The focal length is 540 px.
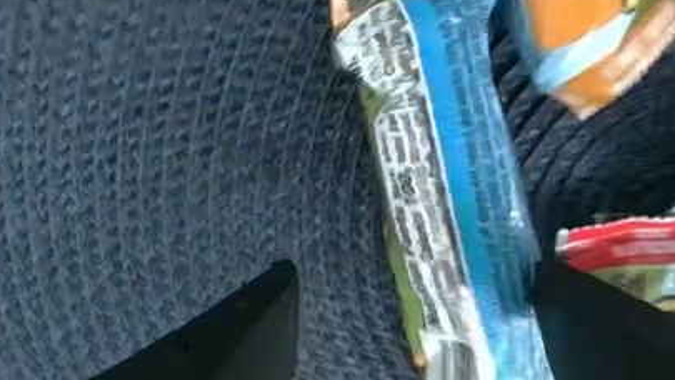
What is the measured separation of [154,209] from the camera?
0.398ft

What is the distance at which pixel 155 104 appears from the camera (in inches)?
4.57

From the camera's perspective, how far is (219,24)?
0.368ft

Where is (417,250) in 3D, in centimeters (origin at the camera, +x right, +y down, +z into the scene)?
(1.6, 1.2, 10.5)

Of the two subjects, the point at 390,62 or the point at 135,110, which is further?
the point at 135,110

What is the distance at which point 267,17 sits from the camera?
112 millimetres

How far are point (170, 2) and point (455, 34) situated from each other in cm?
5.9

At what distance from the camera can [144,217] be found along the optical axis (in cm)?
12.1

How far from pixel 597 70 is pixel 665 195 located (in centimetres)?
4.2

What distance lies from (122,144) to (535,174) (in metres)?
0.090

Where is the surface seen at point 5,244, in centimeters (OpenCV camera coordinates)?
(-7.2, 1.2, 12.3)

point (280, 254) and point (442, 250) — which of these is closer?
point (442, 250)

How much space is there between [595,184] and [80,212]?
0.114 m

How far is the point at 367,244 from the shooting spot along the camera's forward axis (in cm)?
12.3

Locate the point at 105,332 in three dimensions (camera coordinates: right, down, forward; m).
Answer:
(-0.052, 0.032, 0.127)

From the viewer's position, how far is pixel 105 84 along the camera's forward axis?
11.5 centimetres

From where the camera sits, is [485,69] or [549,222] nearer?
[485,69]

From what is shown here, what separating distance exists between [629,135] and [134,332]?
0.396 ft

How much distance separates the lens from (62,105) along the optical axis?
0.116 metres

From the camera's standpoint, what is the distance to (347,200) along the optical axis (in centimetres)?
12.1

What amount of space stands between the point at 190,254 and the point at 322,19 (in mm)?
58
